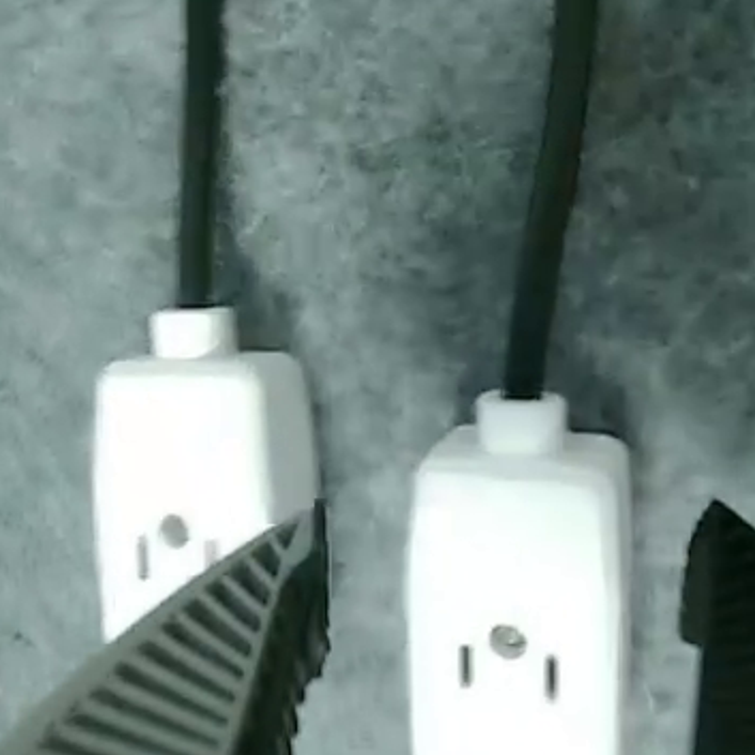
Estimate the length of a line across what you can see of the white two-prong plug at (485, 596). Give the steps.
True size ~ 2.9 cm
Opposite edges: (406, 595), (624, 600)
Size in the image = sqrt((624 - 406)**2 + (600 - 595)**2) = 218 px
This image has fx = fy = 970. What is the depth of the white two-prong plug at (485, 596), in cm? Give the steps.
Depth = focal length * true size / size in the image = 970 * 2.9 / 218 = 12.9 cm
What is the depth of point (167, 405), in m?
0.145
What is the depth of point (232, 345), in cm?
14.9
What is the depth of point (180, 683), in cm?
9.3
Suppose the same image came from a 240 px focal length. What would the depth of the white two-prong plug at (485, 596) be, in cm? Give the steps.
Depth = focal length * true size / size in the image = 240 * 2.9 / 218 = 3.2 cm
